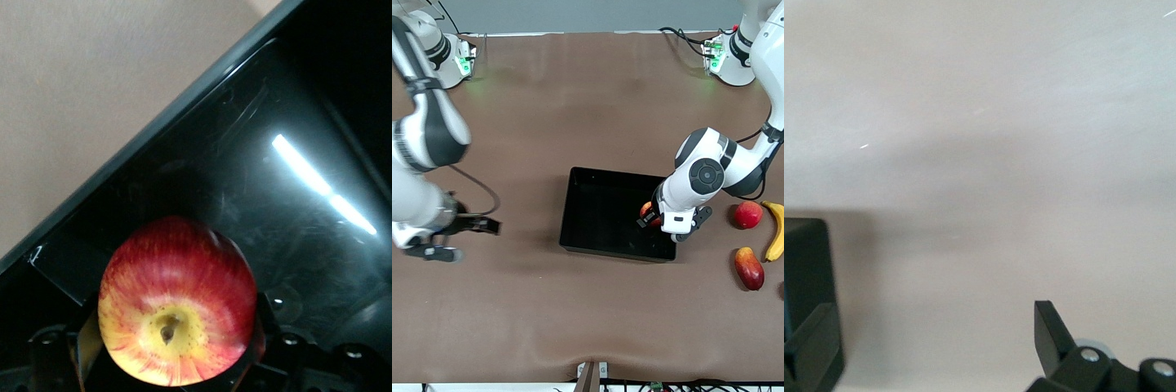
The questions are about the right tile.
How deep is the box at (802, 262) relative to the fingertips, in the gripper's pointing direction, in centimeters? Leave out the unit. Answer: 19
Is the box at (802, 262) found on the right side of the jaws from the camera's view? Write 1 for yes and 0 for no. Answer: 0
